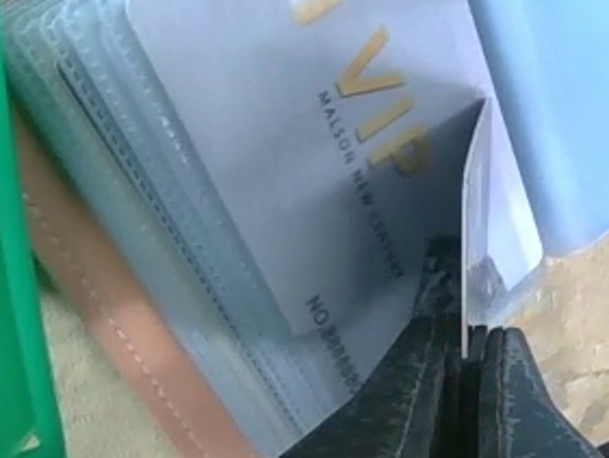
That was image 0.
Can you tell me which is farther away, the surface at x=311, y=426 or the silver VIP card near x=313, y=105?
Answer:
the surface at x=311, y=426
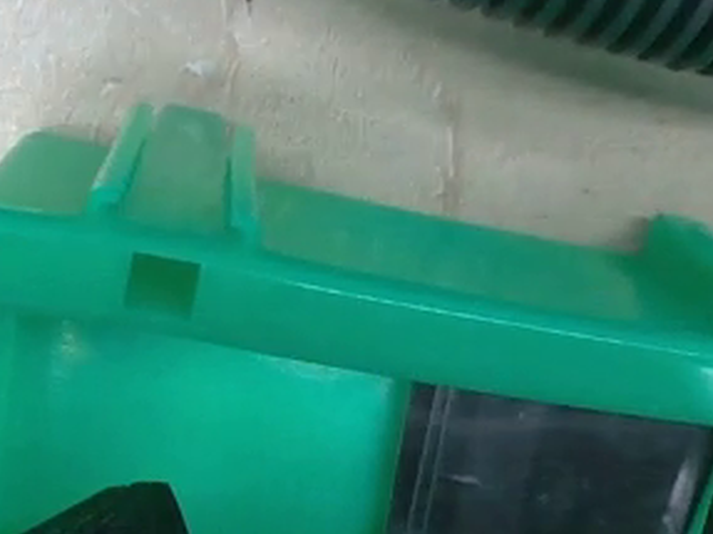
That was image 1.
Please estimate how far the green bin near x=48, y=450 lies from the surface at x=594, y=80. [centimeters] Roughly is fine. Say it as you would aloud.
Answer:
twelve centimetres
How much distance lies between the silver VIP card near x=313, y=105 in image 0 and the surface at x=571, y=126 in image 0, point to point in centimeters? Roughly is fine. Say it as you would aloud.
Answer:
five centimetres
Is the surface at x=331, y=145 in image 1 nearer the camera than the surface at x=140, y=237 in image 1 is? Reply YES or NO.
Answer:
NO
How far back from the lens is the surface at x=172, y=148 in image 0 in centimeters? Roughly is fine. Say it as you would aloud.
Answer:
fourteen centimetres
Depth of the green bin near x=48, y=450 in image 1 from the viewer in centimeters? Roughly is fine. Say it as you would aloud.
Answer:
twenty centimetres
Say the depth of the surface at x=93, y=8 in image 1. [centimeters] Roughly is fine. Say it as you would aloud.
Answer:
eighteen centimetres
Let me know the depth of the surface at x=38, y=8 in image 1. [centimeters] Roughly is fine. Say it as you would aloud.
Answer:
eighteen centimetres
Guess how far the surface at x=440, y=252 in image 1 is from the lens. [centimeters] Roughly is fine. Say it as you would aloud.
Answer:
eighteen centimetres
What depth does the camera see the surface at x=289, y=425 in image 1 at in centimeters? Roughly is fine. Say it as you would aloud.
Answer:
twenty centimetres
